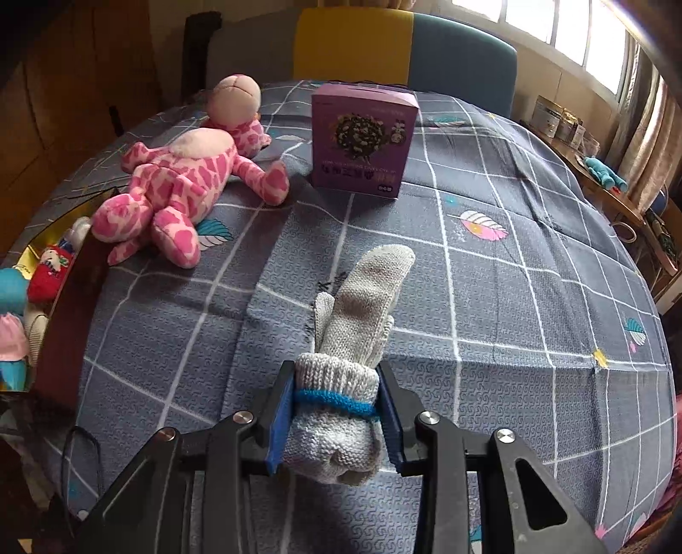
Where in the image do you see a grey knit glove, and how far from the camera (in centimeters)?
[358,315], 11.6 centimeters

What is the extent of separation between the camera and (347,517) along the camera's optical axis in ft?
0.353

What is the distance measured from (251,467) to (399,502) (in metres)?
0.108

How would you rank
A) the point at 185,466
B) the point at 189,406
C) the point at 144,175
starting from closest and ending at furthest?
the point at 185,466 → the point at 189,406 → the point at 144,175

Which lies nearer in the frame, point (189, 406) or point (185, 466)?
point (185, 466)

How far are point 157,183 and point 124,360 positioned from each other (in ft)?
0.516

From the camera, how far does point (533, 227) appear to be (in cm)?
27.4

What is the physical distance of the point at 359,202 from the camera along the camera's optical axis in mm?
274

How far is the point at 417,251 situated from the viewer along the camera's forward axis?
236 millimetres

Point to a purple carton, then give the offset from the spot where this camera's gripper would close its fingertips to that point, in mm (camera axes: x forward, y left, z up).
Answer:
[362,141], offset (95, -26, 191)

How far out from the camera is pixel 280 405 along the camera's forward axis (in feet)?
0.277

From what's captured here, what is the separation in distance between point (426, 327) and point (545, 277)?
179 millimetres

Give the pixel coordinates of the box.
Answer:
[68,315]

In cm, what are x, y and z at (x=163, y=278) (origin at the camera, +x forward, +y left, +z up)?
(20.1, 15.6, 1.7)

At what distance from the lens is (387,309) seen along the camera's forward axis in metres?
0.115

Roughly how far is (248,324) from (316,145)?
0.191 meters

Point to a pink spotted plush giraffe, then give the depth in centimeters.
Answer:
[179, 183], 18.6 centimeters

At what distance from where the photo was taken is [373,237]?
24.3cm

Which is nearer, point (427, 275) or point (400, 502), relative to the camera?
point (400, 502)

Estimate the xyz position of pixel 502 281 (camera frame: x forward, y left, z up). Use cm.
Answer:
(22.2, -16.6, 1.6)

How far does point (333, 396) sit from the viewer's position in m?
0.095
